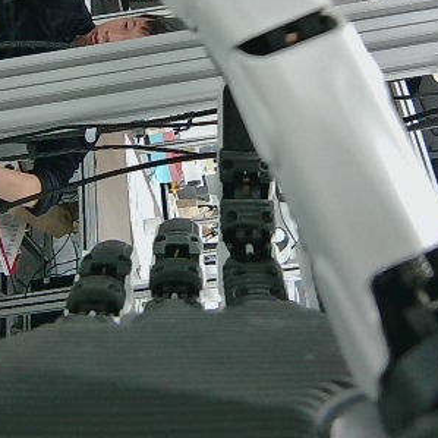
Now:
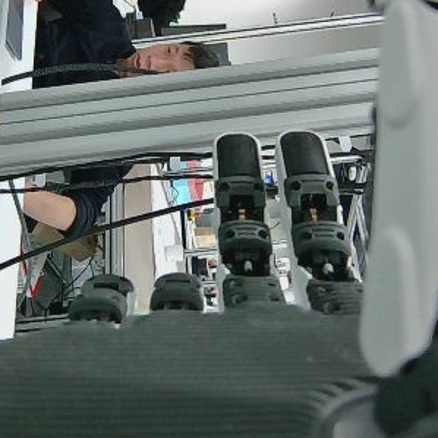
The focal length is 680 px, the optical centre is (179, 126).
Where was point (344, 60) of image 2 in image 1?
hidden
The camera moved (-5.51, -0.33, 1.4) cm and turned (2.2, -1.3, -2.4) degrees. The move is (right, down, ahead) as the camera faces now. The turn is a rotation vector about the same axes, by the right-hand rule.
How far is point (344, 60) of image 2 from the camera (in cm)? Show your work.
Match in image 1: hidden, so can't triangulate
Estimated depth ≈ 53.0 cm
